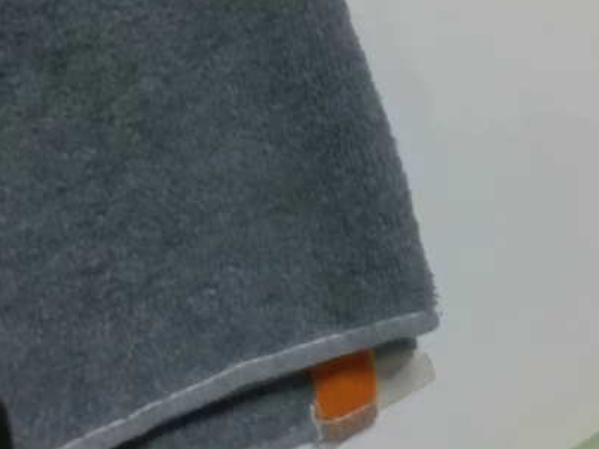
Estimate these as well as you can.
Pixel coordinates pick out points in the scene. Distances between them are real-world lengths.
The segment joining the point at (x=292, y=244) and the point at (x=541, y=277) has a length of 8.2 centimeters.
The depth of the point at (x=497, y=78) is 25.8 centimeters.
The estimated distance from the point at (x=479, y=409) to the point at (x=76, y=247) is 12.2 centimeters.
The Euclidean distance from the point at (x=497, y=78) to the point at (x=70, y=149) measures 12.0 centimeters.
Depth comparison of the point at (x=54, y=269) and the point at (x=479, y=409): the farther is the point at (x=479, y=409).
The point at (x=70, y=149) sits 21.7 centimeters from the camera.
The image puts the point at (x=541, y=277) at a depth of 26.3 centimeters.
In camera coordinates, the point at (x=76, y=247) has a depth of 21.8 centimeters.
